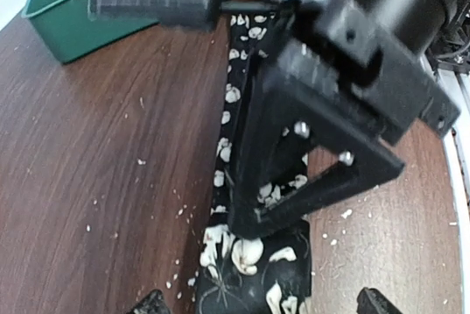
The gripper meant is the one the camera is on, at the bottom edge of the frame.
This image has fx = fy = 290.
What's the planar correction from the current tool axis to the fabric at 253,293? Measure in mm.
5 to the left, then 23 down
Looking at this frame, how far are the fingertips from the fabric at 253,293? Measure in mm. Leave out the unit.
34
